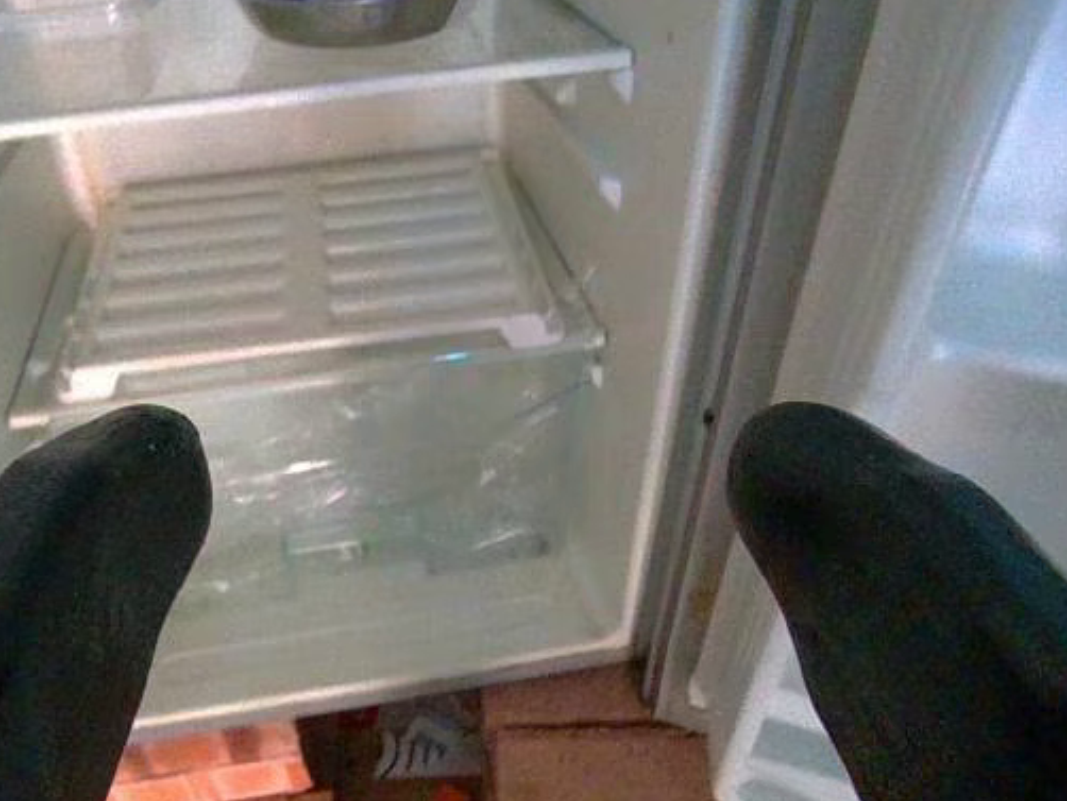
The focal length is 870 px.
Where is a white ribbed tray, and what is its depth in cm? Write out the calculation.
Pixel: (253, 266)
Endpoints: (80, 297), (527, 241)
Size in pixels = sqrt((527 - 80)**2 + (297 - 241)**2) = 450 px
Physical size ~ 30.1 cm
Depth = focal length * physical size / size in pixels = 870 * 30.1 / 450 = 58.2 cm
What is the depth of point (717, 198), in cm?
39.5
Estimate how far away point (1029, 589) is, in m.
0.064
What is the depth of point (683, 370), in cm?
46.5
